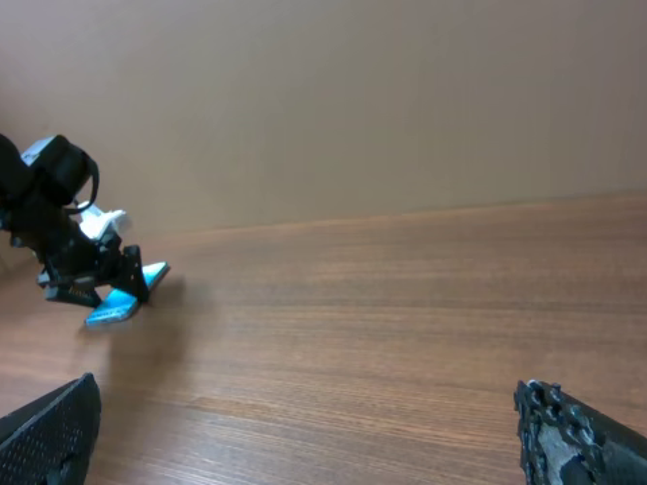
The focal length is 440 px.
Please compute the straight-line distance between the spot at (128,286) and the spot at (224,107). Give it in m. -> Around 0.304 m, point to point.
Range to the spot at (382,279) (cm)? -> Somewhere near 49.6 cm.
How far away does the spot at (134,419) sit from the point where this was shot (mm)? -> Looks like 388 mm.
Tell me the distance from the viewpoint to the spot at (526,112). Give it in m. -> Estimated at 0.526 m.
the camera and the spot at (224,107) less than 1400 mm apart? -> Yes
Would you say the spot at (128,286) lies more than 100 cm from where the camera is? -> No
